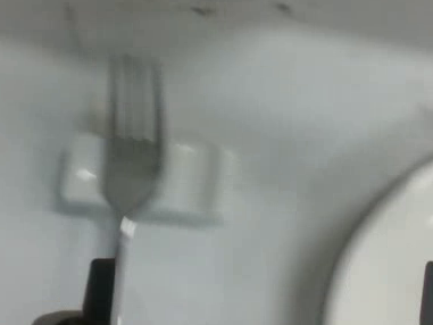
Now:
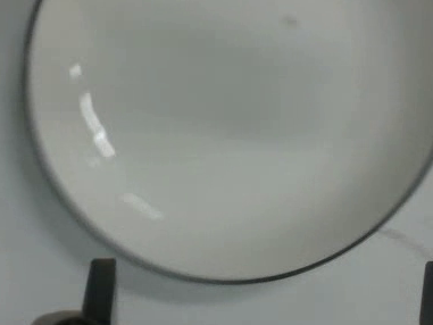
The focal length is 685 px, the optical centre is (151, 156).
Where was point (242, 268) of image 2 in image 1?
out of view
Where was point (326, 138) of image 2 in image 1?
out of view
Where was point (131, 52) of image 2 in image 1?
out of view
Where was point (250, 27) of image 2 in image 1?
out of view
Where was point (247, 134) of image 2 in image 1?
out of view
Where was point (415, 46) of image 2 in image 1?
out of view
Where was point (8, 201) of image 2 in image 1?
out of view
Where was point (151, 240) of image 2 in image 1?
out of view
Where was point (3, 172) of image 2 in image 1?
out of view
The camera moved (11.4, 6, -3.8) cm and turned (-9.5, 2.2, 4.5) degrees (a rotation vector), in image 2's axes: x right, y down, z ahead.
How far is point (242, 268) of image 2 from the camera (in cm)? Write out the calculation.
In image 1: out of view, so can't triangulate
Depth ~ 29.7 cm
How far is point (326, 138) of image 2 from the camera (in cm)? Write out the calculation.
In image 1: out of view, so can't triangulate
Depth ~ 30.9 cm
